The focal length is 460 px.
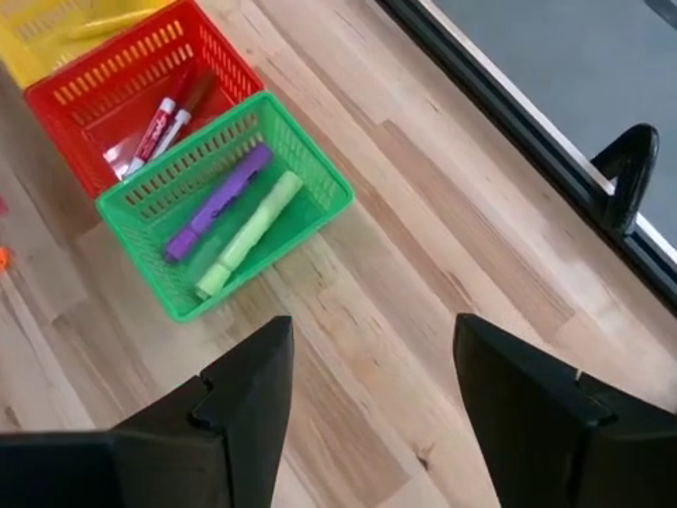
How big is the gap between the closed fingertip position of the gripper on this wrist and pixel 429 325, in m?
0.258

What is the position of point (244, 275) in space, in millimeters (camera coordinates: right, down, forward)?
(-63, 15, 306)

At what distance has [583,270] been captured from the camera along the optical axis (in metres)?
0.371

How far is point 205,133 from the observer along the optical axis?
0.334m

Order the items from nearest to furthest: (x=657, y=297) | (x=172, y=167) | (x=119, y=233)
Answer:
(x=119, y=233)
(x=172, y=167)
(x=657, y=297)

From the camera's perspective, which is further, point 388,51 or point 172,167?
point 388,51

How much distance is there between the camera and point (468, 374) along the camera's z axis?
96mm

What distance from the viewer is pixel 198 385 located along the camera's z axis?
0.070 meters

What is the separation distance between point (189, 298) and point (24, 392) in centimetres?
14.4

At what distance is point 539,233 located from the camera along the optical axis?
1.243 feet

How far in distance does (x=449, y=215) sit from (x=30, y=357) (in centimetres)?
35.0

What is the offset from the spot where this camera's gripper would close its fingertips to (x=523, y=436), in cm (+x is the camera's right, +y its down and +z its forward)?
(2.1, 1.1, -3.5)

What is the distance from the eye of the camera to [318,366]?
0.348 meters

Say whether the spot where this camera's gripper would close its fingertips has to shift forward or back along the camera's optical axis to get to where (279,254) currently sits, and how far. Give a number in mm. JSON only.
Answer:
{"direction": "forward", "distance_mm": 201}

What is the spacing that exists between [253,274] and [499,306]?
195 millimetres

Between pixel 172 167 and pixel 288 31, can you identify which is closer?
pixel 172 167

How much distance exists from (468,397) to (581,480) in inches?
1.42

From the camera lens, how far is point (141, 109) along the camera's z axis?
400 millimetres

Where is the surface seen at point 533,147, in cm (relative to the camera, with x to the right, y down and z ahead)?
(16.4, -9.0, 38.4)

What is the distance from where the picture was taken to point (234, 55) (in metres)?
0.353

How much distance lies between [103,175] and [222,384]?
1.149ft

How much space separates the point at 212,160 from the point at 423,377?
0.775 ft

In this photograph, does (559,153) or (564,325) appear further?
(559,153)

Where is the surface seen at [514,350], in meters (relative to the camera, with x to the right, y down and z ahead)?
(0.032, 0.018, 0.084)

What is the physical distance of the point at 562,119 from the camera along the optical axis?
1.378 meters

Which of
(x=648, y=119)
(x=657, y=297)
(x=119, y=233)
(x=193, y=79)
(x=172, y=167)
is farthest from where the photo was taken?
(x=648, y=119)

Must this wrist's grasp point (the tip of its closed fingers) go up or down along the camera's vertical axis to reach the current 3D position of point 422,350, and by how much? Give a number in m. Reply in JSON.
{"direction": "down", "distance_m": 0.056}
